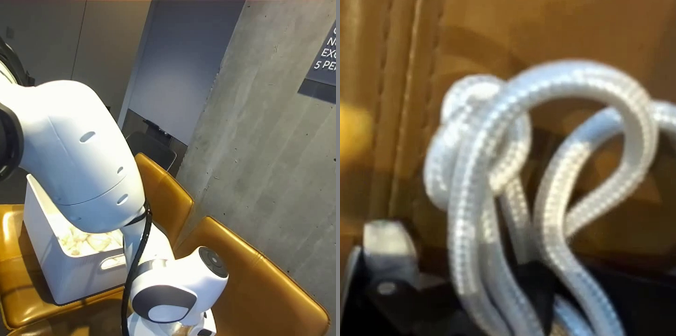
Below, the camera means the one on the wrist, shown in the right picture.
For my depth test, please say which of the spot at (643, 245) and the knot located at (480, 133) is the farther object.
The spot at (643, 245).
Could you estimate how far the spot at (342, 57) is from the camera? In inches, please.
About 4.6 in.
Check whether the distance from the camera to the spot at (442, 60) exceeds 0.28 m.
No.
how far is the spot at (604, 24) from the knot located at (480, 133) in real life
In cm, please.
About 4.2 cm.
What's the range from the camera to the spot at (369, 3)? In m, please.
About 0.115 m.
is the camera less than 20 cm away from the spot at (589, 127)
Yes.
